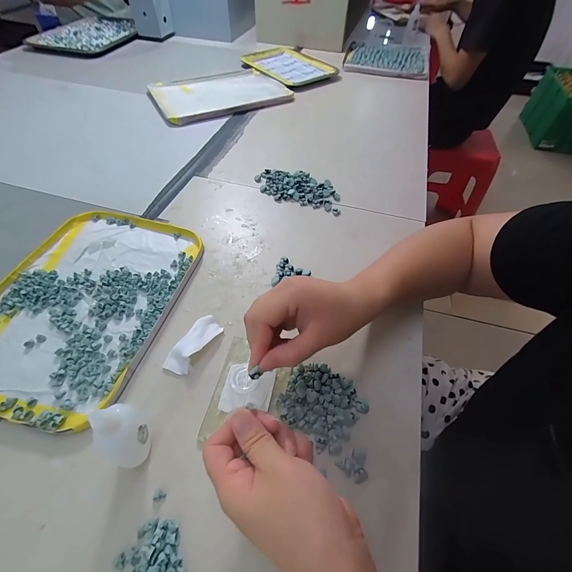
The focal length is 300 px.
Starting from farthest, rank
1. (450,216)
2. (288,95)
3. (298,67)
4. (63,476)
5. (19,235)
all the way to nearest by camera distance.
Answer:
(450,216)
(298,67)
(288,95)
(19,235)
(63,476)

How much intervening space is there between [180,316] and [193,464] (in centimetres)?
15.9

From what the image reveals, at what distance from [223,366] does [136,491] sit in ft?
0.40

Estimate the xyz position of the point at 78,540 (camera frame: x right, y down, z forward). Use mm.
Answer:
(-158, 194, 227)

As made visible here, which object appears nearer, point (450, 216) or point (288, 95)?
point (288, 95)

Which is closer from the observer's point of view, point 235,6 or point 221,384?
point 221,384

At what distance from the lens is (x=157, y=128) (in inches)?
24.40

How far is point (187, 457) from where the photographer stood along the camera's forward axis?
0.26 meters

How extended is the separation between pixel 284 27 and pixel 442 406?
1268 millimetres

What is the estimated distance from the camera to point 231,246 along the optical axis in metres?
0.43

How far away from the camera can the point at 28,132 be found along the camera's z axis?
1.847ft

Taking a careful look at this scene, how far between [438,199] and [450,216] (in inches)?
4.89

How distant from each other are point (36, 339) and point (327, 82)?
2.896ft

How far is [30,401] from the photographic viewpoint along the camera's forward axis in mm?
284

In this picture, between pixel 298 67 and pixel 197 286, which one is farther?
pixel 298 67

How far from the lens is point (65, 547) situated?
0.23 metres

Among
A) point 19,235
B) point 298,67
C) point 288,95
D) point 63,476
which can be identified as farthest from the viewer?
point 298,67

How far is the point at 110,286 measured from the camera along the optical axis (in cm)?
36.6

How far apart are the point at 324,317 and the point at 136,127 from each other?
59.3cm

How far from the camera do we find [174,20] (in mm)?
1028

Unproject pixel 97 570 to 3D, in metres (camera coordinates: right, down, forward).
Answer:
(-0.138, 0.207, 0.217)

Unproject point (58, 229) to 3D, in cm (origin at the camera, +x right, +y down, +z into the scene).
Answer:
(-32.4, -8.0, 42.3)

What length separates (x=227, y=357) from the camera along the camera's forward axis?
319mm
